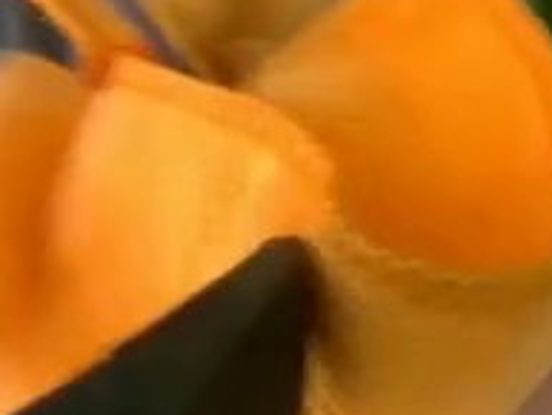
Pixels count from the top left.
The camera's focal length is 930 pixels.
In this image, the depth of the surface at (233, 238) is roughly 120 mm.
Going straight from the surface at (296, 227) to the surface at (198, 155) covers 20 mm.
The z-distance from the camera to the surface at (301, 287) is 102 mm.
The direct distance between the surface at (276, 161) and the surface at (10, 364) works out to 53 mm.
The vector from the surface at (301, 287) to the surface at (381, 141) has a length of 25 mm.
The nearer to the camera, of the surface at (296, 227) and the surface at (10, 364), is the surface at (296, 227).
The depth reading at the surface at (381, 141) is 118 mm.
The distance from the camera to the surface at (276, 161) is 112 mm.
